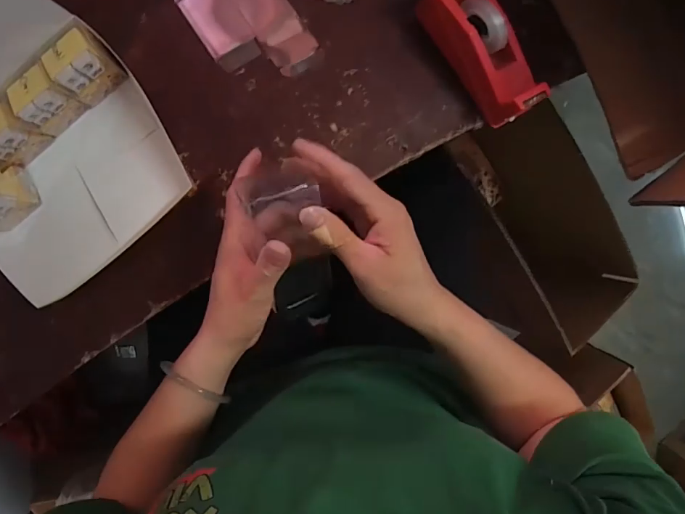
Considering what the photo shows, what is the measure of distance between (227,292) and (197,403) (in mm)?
100

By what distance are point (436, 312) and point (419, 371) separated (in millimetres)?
127

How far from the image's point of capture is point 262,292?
0.316 meters

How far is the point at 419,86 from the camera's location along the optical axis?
427mm

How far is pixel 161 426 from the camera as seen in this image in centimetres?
32.6

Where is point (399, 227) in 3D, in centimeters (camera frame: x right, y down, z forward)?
(4.0, -2.1, 31.0)

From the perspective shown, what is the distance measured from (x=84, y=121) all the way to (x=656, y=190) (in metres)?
0.663

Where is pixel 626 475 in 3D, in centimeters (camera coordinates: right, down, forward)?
(18.6, 13.3, 21.8)

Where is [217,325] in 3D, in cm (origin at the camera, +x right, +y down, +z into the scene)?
(-9.3, 5.0, 32.0)

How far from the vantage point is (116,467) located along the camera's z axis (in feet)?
1.073

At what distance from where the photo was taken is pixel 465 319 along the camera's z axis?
34.2cm

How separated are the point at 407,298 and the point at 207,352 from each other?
156 mm

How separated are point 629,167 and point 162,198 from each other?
1.677ft

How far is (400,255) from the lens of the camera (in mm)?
309

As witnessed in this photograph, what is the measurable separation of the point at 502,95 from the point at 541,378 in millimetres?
262

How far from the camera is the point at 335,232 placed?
11.88 inches

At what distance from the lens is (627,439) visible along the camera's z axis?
0.856 ft

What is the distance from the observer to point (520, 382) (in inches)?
13.84

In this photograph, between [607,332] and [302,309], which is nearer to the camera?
[302,309]
